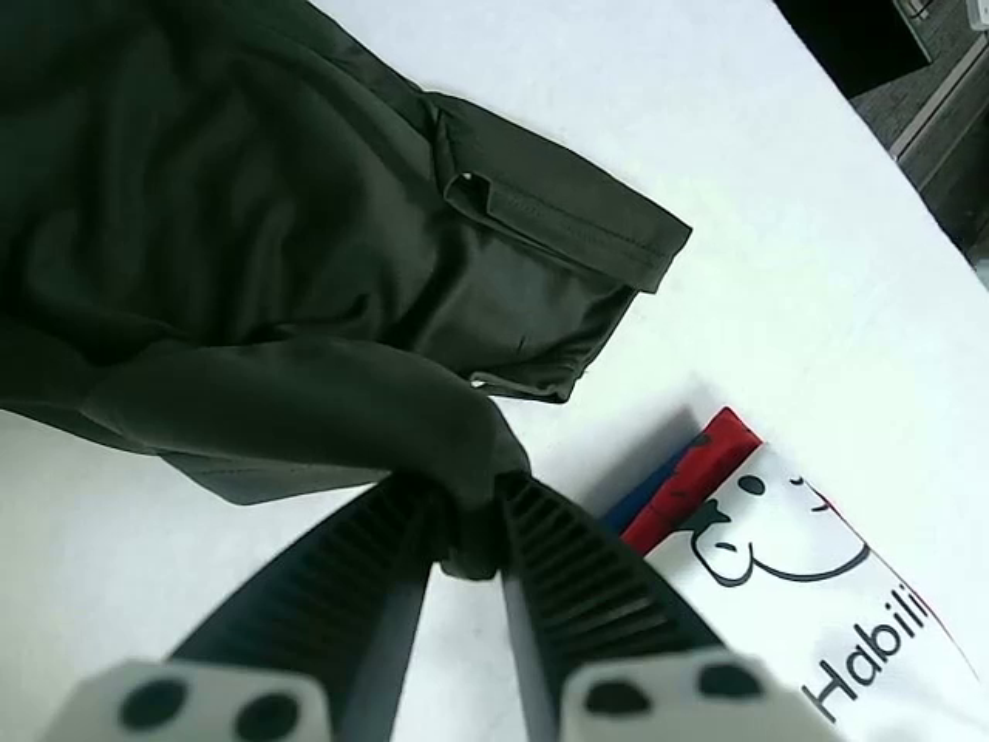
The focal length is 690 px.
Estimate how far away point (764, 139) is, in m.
0.367
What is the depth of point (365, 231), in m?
0.283
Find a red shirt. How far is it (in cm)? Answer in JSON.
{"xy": [703, 472], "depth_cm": 30.7}
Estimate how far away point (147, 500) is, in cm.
27.3
